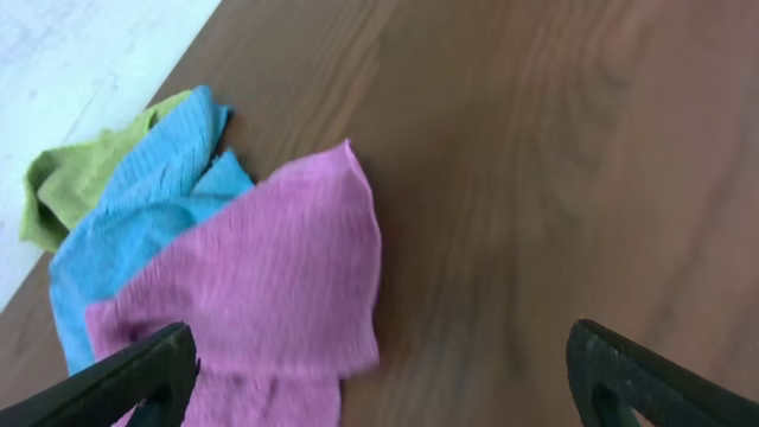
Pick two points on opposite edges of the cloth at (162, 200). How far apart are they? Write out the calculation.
Real size ≈ 19.5 cm
Endpoints: (55, 319), (220, 136)
Size in the image = √((220 - 55)² + (319 - 136)²) = 246 px
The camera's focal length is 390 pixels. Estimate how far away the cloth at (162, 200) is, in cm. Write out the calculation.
Distance = focal length × real size / size in the image = 390 × 19.5 / 246 = 30.9 cm
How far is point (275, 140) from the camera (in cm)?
33.1
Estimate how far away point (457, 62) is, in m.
0.27
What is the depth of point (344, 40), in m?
0.35
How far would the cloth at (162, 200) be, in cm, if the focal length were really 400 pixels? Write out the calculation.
Distance = focal length × real size / size in the image = 400 × 19.5 / 246 = 31.7 cm
